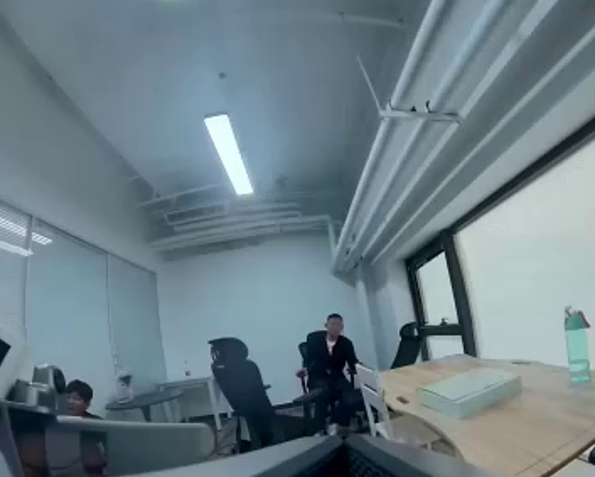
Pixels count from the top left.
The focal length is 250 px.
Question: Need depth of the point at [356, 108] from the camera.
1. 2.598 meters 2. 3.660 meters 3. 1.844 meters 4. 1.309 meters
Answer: 1. 2.598 meters

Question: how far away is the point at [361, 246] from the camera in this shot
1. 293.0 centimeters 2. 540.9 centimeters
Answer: 1. 293.0 centimeters

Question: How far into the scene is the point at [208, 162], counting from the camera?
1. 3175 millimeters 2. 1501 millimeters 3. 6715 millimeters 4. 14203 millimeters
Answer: 1. 3175 millimeters

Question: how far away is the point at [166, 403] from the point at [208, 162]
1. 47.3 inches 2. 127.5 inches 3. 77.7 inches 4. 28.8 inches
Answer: 2. 127.5 inches

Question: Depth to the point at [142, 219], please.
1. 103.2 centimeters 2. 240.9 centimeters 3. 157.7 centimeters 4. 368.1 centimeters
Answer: 4. 368.1 centimeters

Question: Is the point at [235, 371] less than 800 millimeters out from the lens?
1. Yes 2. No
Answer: 2. No

